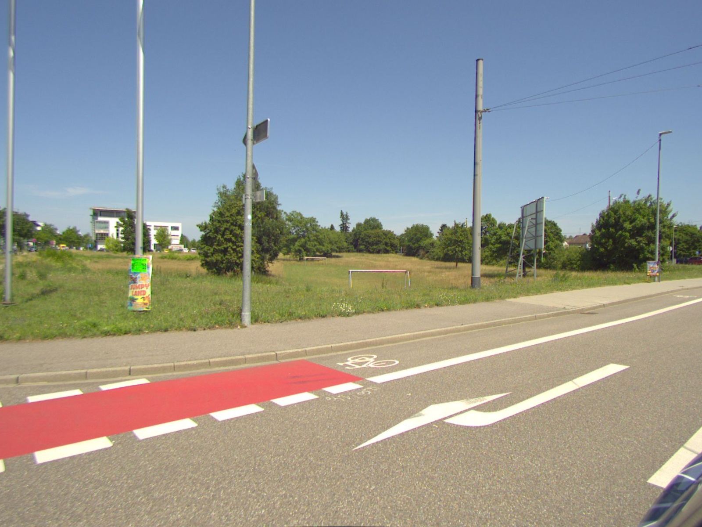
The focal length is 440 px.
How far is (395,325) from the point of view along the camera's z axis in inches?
363

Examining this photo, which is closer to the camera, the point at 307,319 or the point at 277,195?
the point at 307,319

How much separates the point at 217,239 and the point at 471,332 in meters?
39.9

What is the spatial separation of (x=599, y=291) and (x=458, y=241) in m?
60.0

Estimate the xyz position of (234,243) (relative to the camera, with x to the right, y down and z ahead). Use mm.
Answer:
(-12336, -2094, 45880)

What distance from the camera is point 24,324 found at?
8.00 m

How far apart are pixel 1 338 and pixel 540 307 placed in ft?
42.6

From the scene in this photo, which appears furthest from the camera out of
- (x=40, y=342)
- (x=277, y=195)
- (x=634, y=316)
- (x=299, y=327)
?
(x=277, y=195)

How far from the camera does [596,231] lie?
66.1 metres

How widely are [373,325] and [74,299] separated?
9828 mm

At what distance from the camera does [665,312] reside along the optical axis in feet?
42.7

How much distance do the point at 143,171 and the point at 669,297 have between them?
19.2m

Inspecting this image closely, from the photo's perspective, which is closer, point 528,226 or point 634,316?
point 634,316

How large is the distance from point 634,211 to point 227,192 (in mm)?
56119

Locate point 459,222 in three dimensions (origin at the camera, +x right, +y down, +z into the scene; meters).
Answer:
(19.34, -7.04, 78.56)

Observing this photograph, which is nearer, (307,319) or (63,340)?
(63,340)

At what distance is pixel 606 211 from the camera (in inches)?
2566

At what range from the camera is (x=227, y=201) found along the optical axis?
5563cm

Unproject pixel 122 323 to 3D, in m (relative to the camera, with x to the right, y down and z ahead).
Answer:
(-4.27, 1.08, 8.06)

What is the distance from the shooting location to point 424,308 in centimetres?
1217

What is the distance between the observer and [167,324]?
7963 millimetres

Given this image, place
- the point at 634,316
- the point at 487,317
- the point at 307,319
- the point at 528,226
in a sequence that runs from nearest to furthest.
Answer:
the point at 307,319 → the point at 487,317 → the point at 634,316 → the point at 528,226

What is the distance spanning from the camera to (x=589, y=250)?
70.2m
